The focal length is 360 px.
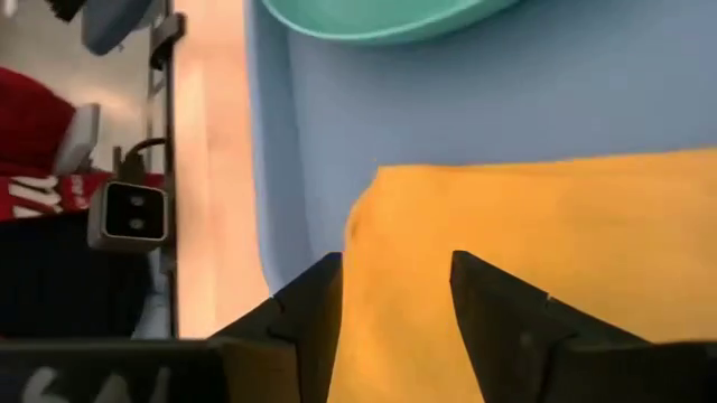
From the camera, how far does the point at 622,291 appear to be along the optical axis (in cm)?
11.0

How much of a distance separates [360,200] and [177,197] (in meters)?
0.19

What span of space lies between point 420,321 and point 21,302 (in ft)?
2.08

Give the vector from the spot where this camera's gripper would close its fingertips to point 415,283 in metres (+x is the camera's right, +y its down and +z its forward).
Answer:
(0.012, 0.015, 0.041)

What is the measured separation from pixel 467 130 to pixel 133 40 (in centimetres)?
302.0

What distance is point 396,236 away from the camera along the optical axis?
0.16 meters

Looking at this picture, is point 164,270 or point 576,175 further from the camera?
point 164,270

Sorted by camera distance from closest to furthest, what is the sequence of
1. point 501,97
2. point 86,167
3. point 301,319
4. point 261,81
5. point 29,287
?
point 301,319, point 501,97, point 261,81, point 29,287, point 86,167

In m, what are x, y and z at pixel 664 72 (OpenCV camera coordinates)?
(0.104, -0.045, 0.122)

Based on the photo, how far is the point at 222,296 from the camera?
23.8 cm

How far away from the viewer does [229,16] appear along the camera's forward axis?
0.30m

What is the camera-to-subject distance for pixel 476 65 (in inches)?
6.42

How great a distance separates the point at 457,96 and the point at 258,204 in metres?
0.12

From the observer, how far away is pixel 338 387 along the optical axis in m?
0.16

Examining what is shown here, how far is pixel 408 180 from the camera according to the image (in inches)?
6.29

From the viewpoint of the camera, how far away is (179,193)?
293 millimetres

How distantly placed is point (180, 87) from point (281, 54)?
14.0cm

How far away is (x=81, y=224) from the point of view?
0.60 meters

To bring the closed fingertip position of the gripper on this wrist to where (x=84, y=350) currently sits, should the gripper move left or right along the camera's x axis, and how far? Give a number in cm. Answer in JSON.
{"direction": "left", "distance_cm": 3.7}

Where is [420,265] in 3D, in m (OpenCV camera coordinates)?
(0.025, 0.026, 0.150)

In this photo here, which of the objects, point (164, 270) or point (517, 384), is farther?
point (164, 270)

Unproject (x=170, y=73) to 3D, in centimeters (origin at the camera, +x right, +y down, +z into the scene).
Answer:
(-17.9, -12.3, 34.1)

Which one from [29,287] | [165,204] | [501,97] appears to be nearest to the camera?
[501,97]

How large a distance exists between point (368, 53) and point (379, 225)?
0.10 meters

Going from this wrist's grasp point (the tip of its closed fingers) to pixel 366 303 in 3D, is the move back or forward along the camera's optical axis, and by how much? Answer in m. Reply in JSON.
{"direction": "forward", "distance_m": 0.048}

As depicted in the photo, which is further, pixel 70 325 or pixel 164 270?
pixel 70 325

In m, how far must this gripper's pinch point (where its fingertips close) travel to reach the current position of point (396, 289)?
0.05
